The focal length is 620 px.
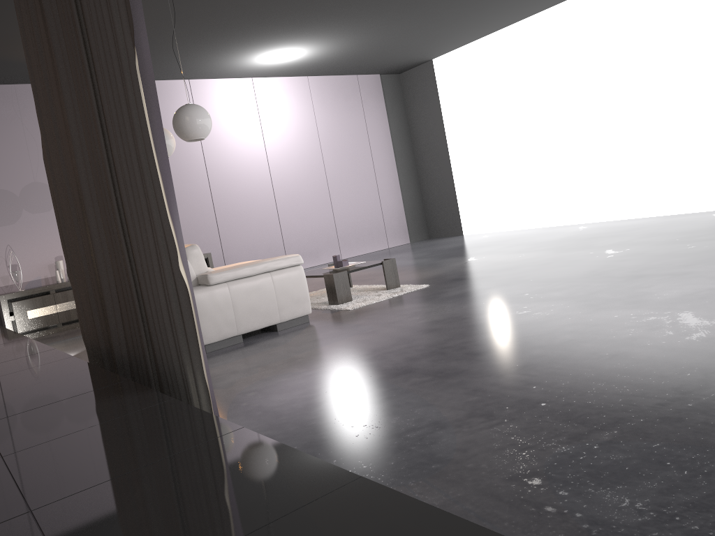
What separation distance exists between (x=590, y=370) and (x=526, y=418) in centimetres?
51

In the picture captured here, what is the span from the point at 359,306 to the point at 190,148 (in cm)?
472

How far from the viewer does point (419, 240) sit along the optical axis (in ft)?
36.4

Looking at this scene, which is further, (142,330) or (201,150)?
(201,150)

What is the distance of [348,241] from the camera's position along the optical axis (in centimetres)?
1015

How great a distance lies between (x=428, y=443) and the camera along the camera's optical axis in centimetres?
203

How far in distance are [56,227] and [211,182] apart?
214cm

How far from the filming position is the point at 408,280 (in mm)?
6059

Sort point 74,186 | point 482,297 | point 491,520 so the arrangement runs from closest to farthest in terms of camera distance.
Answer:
1. point 491,520
2. point 74,186
3. point 482,297

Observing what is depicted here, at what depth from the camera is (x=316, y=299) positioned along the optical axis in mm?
5860

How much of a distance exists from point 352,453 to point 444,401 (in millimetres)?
497

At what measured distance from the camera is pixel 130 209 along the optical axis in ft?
8.28

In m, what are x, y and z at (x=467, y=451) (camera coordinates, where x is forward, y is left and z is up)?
(1.91, -0.34, -0.66)

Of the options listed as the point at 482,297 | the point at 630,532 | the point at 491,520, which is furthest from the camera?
the point at 482,297

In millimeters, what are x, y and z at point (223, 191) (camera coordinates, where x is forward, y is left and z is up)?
(8926, 1930, 662)

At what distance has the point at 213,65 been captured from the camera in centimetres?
822

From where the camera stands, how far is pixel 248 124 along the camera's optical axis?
9.22 meters

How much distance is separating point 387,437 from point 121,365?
5.22 feet

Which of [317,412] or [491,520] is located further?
[317,412]

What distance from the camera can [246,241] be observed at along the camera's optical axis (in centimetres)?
908

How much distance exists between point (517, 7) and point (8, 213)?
6852mm

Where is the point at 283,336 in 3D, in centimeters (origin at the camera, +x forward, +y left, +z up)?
(435, 52, -70)

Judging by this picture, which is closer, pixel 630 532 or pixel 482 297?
pixel 630 532
